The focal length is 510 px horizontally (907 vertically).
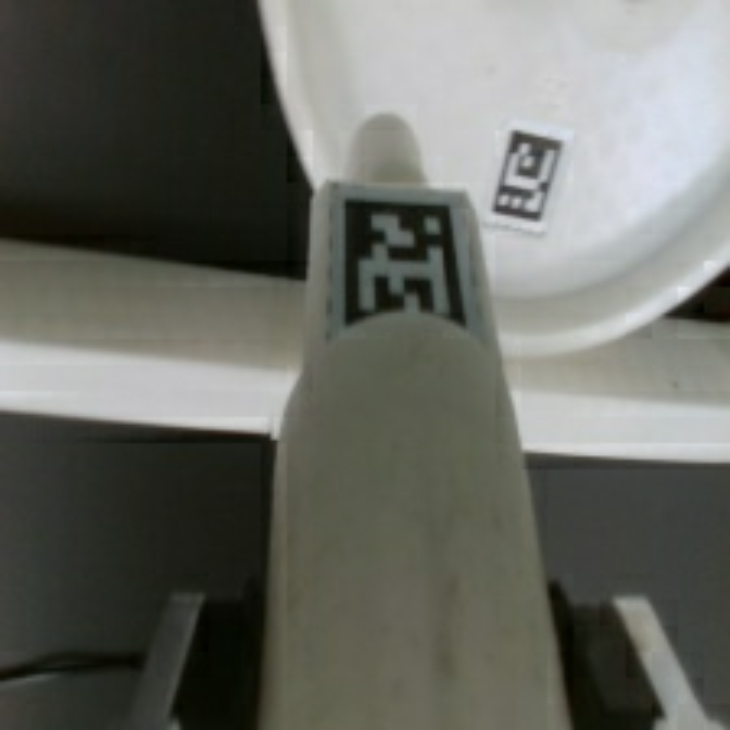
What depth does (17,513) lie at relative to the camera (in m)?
0.25

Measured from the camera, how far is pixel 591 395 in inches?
8.24

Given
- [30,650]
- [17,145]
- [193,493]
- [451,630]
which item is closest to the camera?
[451,630]

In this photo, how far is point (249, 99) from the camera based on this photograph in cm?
17.4

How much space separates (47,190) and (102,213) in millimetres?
19

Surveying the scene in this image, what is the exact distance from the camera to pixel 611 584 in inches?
12.31

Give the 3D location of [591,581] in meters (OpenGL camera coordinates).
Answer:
(0.132, -0.075, -0.309)

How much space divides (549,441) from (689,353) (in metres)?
0.07

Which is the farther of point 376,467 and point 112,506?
point 112,506

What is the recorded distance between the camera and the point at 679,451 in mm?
221

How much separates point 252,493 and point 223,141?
111mm

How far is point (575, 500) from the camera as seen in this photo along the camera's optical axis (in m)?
0.28

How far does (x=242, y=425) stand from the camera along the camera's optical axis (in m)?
0.19

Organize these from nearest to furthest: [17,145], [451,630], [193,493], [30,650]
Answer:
[451,630] < [17,145] < [193,493] < [30,650]

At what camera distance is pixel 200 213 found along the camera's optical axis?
192 millimetres

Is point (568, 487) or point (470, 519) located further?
point (568, 487)

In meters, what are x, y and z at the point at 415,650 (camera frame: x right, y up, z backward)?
(0.006, -0.020, -0.063)

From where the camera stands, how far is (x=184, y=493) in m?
0.25

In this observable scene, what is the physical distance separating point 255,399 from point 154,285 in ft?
0.15

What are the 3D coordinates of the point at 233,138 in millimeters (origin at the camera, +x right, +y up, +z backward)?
(-48, 43, -180)

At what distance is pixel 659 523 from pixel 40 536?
12.94 inches

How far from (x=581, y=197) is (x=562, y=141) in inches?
0.71

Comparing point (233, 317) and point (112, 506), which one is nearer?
point (233, 317)
